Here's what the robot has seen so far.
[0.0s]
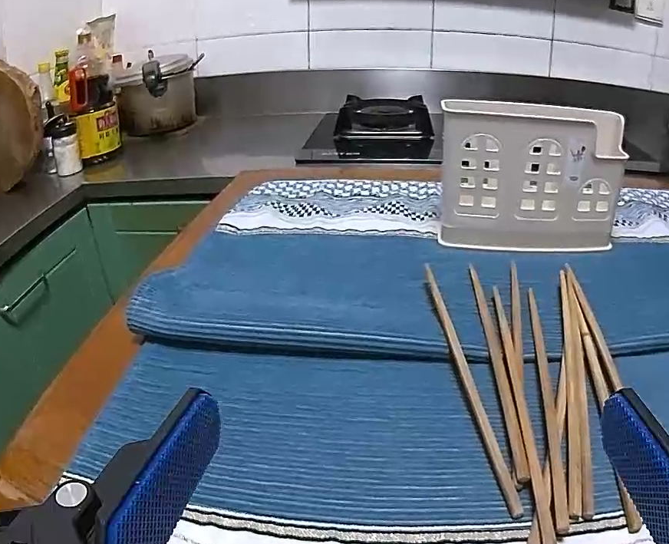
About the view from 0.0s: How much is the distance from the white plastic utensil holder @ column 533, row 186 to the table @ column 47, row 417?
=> 48 cm
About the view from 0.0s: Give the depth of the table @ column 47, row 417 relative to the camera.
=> 31 cm
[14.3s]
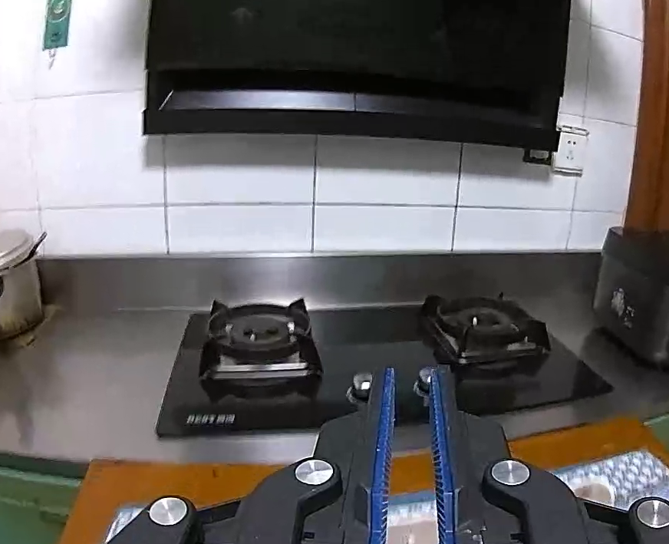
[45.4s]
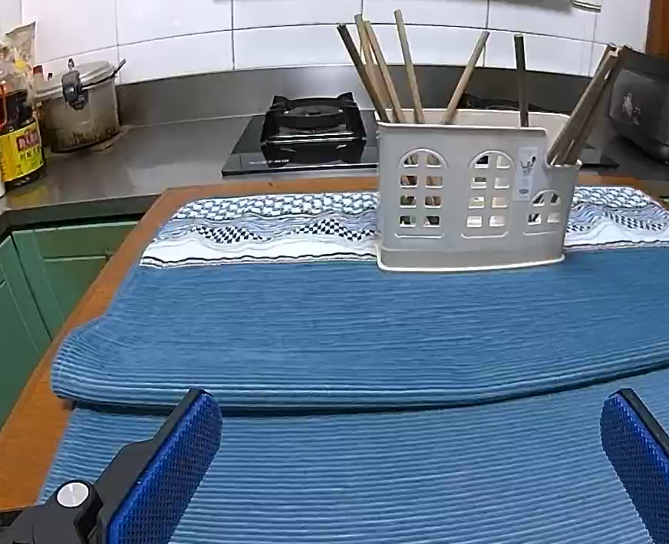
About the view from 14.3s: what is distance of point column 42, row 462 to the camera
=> 54 cm
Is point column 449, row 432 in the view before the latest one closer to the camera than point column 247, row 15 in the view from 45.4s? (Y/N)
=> Y
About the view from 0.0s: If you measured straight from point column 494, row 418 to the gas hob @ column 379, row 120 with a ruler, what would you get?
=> 79 cm
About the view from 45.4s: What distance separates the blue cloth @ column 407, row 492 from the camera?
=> 25 cm
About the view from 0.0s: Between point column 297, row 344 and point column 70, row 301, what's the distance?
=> 70 cm
